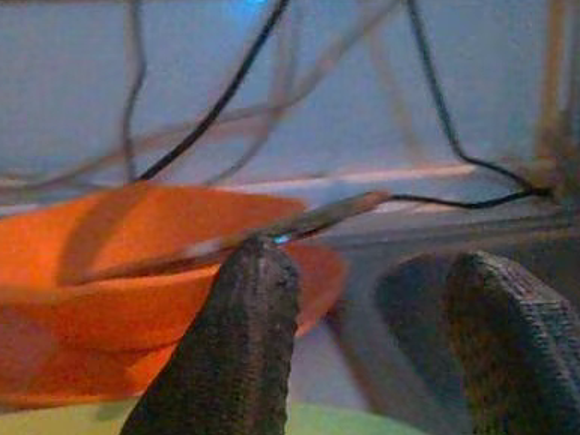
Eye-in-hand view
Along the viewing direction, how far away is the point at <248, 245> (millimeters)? 96 mm
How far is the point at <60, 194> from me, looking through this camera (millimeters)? 496 mm
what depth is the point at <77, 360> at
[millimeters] 313 mm
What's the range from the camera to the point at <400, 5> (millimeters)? 506 mm
